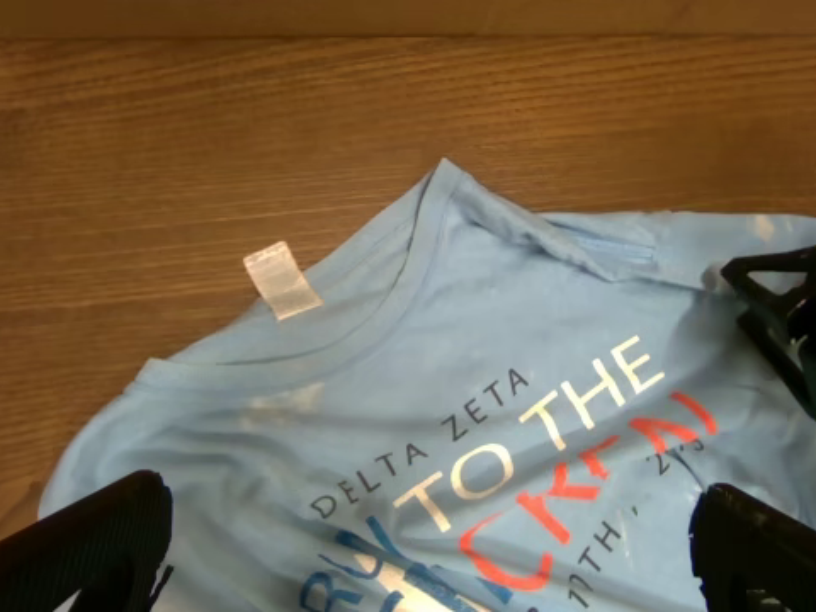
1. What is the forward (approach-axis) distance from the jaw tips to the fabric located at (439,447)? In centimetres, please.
That'd be 17.9 cm.
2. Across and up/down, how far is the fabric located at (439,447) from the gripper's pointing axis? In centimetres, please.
Move the gripper 0.3 cm right and 14.0 cm down.
